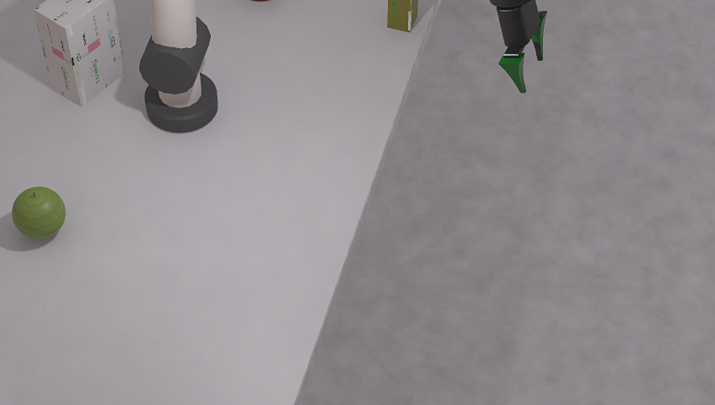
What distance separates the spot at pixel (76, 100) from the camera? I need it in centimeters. Approximately 222 cm.
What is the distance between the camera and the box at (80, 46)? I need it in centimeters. That's 214 cm.
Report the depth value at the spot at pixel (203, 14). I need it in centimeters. The spot at pixel (203, 14) sits about 236 cm away.
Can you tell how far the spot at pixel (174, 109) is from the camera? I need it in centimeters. The depth is 217 cm.
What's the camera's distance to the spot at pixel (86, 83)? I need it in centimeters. Close to 220 cm.
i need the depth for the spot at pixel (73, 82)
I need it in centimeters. I'd say 218 cm.
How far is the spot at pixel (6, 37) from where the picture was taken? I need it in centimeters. It's roughly 232 cm from the lens.
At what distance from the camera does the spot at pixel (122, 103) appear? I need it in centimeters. 222 cm, roughly.
